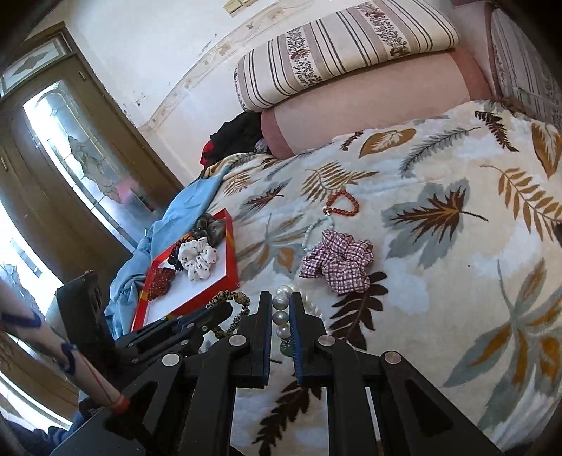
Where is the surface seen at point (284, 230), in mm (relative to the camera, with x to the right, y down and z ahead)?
(12, -21, 370)

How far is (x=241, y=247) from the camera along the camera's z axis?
40.4 cm

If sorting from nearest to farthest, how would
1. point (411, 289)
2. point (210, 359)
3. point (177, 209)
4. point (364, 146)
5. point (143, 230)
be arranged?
point (210, 359), point (411, 289), point (364, 146), point (177, 209), point (143, 230)

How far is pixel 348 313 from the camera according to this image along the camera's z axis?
0.203m

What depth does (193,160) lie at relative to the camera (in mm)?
1283

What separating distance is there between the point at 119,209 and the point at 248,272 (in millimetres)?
1137

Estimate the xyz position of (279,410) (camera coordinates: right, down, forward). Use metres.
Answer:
(0.002, 0.160, 0.160)

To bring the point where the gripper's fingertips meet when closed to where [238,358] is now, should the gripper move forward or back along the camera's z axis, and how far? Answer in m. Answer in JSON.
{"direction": "back", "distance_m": 0.055}

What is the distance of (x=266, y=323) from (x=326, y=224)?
255mm

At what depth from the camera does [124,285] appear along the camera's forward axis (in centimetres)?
50.1

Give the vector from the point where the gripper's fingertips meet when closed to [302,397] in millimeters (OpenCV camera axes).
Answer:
(22, 106, 30)

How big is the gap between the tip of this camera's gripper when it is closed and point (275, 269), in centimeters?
18.3

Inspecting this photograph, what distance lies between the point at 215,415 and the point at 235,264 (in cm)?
31.7

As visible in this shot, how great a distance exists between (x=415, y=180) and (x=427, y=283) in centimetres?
18.4

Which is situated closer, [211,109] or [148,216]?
[211,109]

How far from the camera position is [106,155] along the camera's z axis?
0.935 metres

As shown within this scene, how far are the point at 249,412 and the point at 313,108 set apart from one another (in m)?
0.713

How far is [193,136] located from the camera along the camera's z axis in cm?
112.4

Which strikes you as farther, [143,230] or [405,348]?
[143,230]

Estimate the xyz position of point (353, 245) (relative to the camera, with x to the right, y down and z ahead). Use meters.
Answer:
(0.085, 0.003, 0.230)

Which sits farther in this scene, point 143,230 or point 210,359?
point 143,230

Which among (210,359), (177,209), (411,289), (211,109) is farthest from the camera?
(211,109)

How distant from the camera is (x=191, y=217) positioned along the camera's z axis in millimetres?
678

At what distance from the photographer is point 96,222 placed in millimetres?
887

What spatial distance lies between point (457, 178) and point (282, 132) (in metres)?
0.564

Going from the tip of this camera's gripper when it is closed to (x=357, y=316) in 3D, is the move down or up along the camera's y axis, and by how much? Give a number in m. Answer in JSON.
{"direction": "down", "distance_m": 0.037}

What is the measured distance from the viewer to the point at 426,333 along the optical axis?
14.1cm
